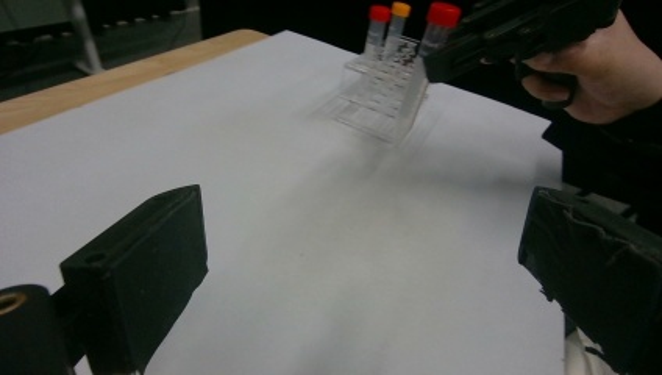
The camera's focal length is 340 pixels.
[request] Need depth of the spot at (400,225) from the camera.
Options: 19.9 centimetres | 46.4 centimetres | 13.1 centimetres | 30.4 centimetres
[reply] 30.4 centimetres
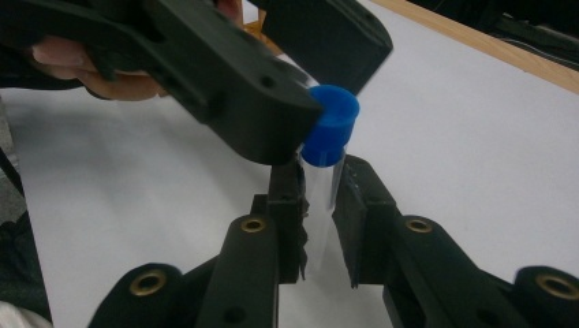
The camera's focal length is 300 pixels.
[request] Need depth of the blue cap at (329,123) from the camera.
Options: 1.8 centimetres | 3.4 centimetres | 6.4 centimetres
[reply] 6.4 centimetres
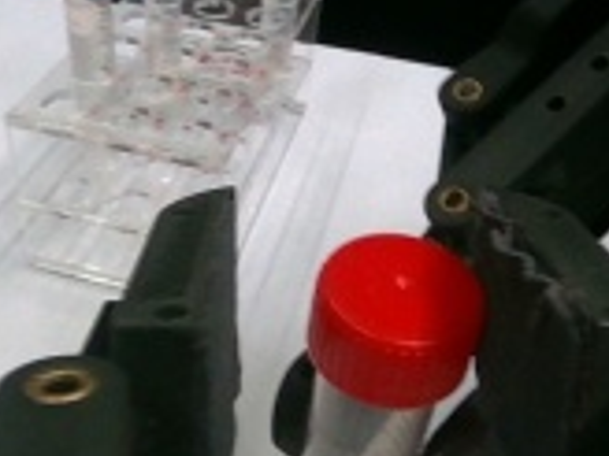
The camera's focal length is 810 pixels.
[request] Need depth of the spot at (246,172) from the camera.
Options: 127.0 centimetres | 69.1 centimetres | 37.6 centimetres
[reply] 37.6 centimetres
